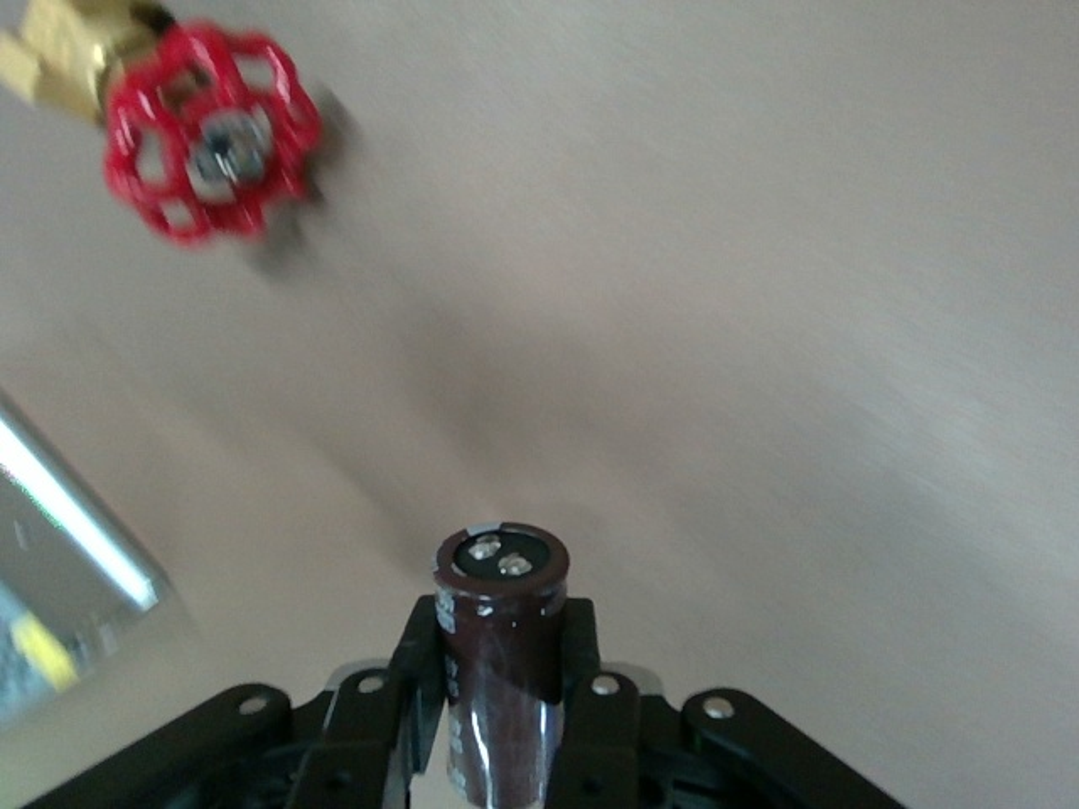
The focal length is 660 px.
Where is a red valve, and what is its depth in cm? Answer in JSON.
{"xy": [233, 139], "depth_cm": 14.7}
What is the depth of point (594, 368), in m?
0.187
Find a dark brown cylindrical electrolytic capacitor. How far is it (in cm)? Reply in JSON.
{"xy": [499, 573], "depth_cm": 14.1}
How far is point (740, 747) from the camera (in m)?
0.099
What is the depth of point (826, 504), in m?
0.193
